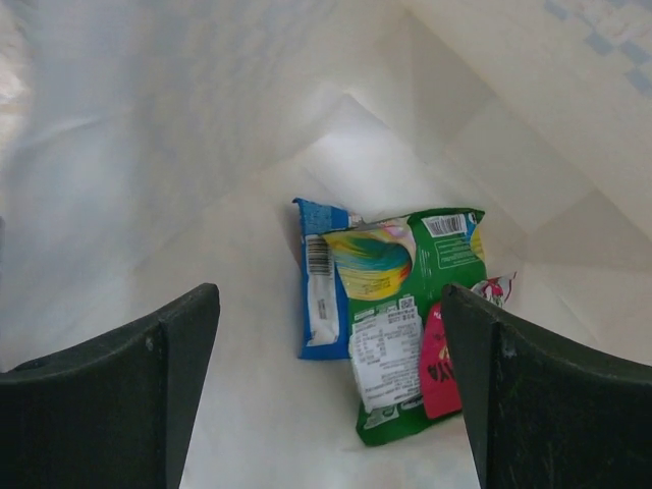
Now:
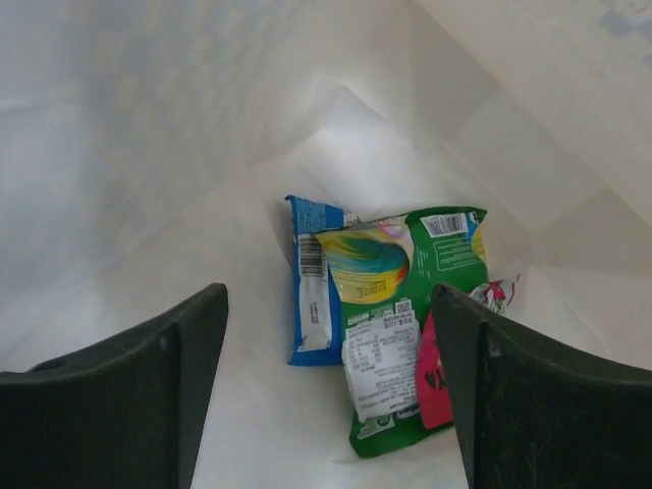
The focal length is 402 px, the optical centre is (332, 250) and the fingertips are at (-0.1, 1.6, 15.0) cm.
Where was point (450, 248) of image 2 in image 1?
[450, 247]
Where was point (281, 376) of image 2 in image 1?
[291, 369]
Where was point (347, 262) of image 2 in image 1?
[354, 260]
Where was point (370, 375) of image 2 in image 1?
[375, 368]
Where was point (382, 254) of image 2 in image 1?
[386, 253]
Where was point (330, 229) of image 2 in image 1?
[336, 230]
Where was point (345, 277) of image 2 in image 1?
[352, 275]
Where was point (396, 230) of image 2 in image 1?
[399, 230]
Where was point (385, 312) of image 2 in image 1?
[389, 308]
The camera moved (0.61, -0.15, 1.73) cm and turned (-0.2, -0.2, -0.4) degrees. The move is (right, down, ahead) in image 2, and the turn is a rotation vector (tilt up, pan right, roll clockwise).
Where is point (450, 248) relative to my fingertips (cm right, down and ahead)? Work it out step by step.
Same point in image 1: (450, 247)
Lens distortion: small
With the camera's turn undone = (450, 247) rotated by (0.2, 0.2, 0.4) degrees = (452, 246)
Shift in x = 452 - 450 = 2 px, too small to triangulate
Depth by eye ≈ 29.4 cm
Right of the camera = (x - centre x) · depth / focal length = (450 - 332) · 29.4 / 402 = 8.6 cm
Down from the camera = (y - centre y) · depth / focal length = (248 - 250) · 29.4 / 402 = -0.1 cm
Offset = (right, down, depth) - fingertips = (8.6, -0.1, 29.4) - (-0.1, 1.6, 15.0) = (8.7, -1.7, 14.4) cm
Between the fingers? no
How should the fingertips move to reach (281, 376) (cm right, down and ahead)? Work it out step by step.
Same point in image 1: (291, 369)
Lens distortion: small
With the camera's turn undone = (291, 369) rotated by (0.2, 0.2, 0.4) degrees = (292, 367)
Shift in x = 292 - 281 = 11 px
Pixels from centre = 292 - 332 = -40 px
Depth = (focal length · move right - pixels from centre · move ahead) / shift = (402 · 0.61 - (-40) · 1.73) / 11 = (245.22 - (-69.2)) / 11 = 314.42 / 11 = 28.6 cm
Right of the camera = (x - centre x) · depth / focal length = (281 - 332) · 28.6 / 402 = -3.6 cm
Down from the camera = (y - centre y) · depth / focal length = (376 - 250) · 28.6 / 402 = 9.0 cm
Offset = (right, down, depth) - fingertips = (-3.6, 9.0, 28.6) - (-0.1, 1.6, 15.0) = (-3.5, 7.4, 13.6) cm
Between the fingers? no
